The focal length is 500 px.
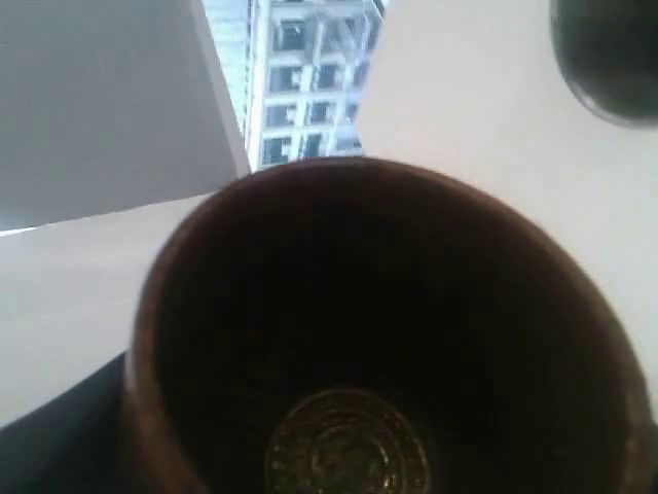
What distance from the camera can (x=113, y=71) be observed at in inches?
40.49

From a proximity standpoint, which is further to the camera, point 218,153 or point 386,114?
point 218,153

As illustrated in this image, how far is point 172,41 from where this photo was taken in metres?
1.105

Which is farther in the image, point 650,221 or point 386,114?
point 386,114

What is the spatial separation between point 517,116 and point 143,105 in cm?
84.9

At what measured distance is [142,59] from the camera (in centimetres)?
106.2

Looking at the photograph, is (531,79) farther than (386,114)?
No

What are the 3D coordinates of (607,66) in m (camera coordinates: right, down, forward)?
(0.113, -0.064, 0.207)

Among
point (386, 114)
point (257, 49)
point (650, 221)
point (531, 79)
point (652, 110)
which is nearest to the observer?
point (652, 110)

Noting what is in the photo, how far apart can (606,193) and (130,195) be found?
2.903ft

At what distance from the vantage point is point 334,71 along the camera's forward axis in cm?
345.0

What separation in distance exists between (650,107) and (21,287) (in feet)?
2.408

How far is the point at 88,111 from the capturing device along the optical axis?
1.004 meters

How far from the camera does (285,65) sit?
10.971ft

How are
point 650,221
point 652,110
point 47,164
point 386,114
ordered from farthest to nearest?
point 47,164
point 386,114
point 650,221
point 652,110

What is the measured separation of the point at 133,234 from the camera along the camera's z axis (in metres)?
0.698

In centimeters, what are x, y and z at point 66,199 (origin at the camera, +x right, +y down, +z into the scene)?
(-49.9, -4.7, 97.6)

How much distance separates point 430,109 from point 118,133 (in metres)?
0.729

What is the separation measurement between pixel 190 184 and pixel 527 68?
2.576 ft

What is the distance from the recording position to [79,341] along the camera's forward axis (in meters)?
0.579

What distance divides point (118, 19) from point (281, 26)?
2.490 metres

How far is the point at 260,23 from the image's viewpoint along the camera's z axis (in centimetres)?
334.2

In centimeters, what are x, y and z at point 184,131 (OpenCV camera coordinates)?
(-29.9, -19.5, 106.5)
